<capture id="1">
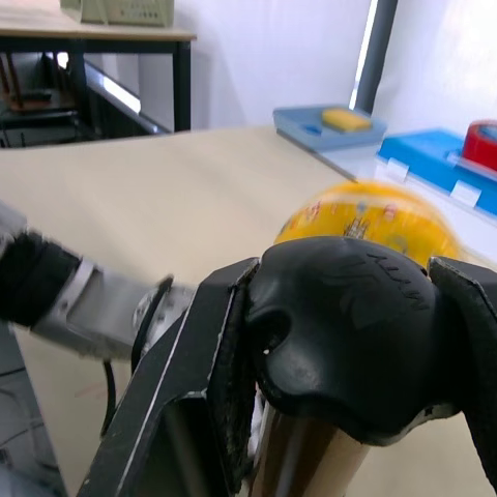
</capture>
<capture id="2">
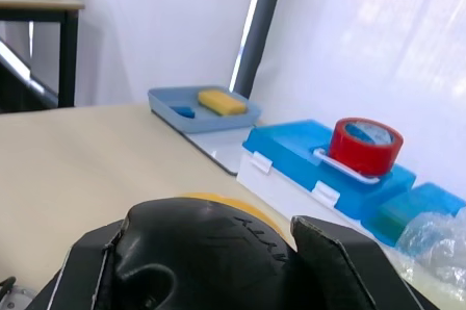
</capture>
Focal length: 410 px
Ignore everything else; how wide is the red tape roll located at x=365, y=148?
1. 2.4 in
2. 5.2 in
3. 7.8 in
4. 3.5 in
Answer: 4
